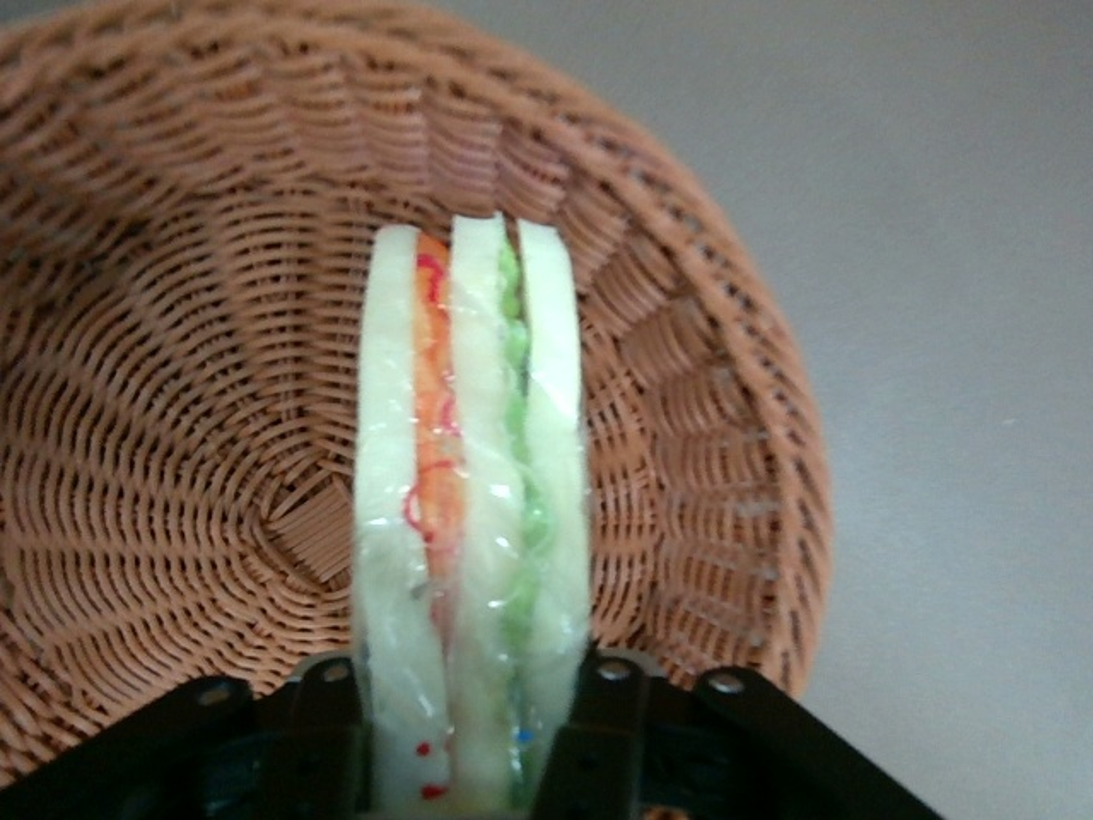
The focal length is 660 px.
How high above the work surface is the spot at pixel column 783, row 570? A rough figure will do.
Approx. 0.06 metres
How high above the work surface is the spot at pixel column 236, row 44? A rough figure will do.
Approx. 0.05 metres
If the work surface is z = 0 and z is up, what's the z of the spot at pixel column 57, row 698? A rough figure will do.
Approx. 0.02 metres
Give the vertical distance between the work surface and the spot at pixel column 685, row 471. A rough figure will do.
Approx. 0.03 metres
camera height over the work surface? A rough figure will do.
Approx. 0.23 metres
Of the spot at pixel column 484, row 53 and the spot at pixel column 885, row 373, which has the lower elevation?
The spot at pixel column 885, row 373
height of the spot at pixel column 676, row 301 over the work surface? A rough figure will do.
Approx. 0.05 metres
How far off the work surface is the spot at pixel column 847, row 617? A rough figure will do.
Approx. 0.00 metres
